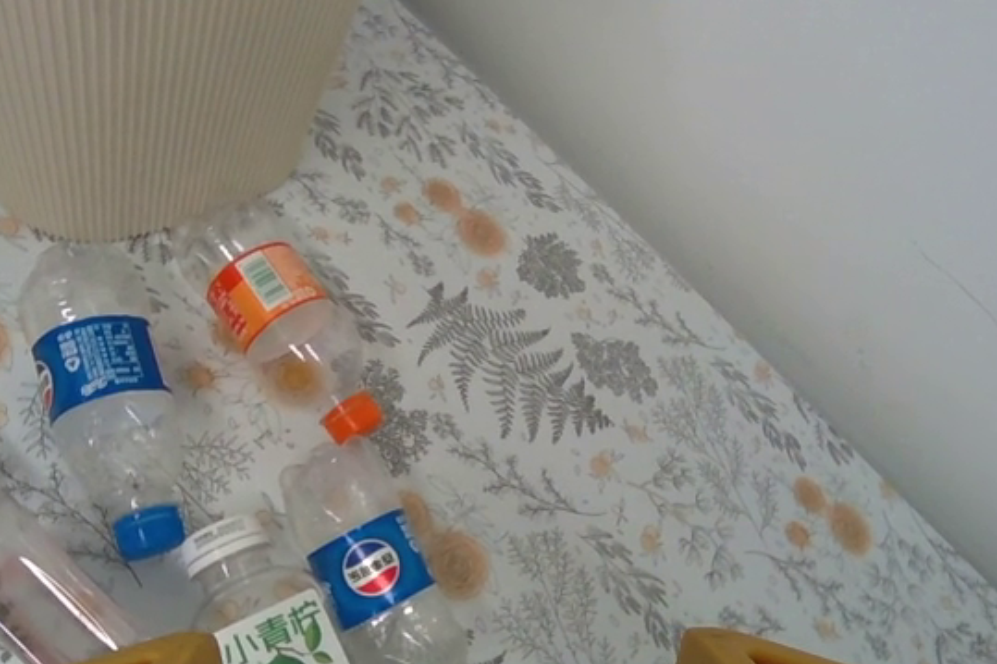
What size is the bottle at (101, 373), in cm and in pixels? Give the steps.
Physical span ≈ 15.9 cm
Edges: (65, 244), (152, 556)
Span in pixels = √((152 - 65)² + (556 - 244)²) = 324 px
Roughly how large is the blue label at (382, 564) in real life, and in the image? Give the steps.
Physical span ≈ 4.7 cm
Edges: (329, 591), (416, 547)
Span in pixels = √((416 - 329)² + (591 - 547)²) = 97 px
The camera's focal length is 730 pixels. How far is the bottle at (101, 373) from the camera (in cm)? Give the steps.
Depth = focal length × physical span / span in pixels = 730 × 15.9 / 324 = 35.8 cm
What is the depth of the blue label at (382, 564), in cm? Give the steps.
Depth = focal length × physical span / span in pixels = 730 × 4.7 / 97 = 35.4 cm
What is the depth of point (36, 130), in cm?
34.8
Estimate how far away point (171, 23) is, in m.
0.317
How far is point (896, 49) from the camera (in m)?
0.470
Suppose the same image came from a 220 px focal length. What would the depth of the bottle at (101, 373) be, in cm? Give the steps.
Depth = focal length × physical span / span in pixels = 220 × 15.9 / 324 = 10.8 cm
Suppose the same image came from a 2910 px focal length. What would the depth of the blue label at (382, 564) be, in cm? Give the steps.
Depth = focal length × physical span / span in pixels = 2910 × 4.7 / 97 = 141.0 cm
